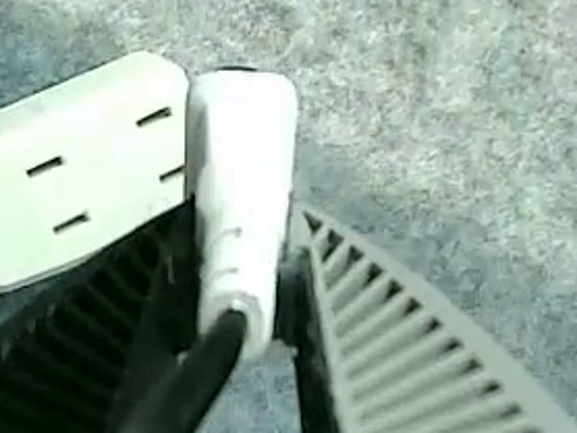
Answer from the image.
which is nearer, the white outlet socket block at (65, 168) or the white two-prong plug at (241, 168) the white two-prong plug
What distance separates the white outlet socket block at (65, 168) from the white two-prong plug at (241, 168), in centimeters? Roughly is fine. 6 cm
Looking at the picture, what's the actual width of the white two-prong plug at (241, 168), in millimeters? 12 mm
